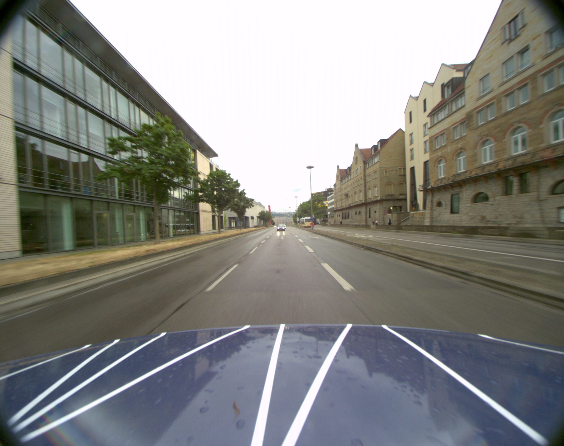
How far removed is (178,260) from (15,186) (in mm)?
10669

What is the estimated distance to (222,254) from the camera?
1105cm

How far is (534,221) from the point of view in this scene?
51.3ft

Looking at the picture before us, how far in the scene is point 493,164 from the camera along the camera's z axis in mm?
18936

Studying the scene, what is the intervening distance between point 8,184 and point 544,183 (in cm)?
3517

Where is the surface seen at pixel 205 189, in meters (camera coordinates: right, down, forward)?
(-10.69, -4.94, 27.32)

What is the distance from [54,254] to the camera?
42.7 ft

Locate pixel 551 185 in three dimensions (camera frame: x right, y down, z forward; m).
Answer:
(19.98, -2.97, 14.77)

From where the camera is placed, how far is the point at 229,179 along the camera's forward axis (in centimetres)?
2896

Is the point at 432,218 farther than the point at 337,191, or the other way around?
the point at 337,191

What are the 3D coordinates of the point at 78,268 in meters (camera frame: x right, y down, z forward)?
(-6.42, 1.35, 6.22)

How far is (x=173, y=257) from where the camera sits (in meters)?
9.40

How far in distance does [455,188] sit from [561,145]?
374 inches

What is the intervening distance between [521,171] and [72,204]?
35354 millimetres

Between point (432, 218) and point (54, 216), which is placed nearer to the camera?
point (54, 216)

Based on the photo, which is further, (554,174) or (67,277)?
(554,174)

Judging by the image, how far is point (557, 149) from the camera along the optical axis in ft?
47.6

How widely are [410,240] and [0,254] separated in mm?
26284

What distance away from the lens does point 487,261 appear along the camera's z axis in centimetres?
783

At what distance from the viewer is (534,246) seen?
11761 mm

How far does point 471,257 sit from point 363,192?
44.3 metres

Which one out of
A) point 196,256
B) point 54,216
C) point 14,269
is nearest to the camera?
point 14,269

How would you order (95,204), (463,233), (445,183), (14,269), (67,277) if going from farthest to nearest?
(445,183)
(463,233)
(95,204)
(14,269)
(67,277)
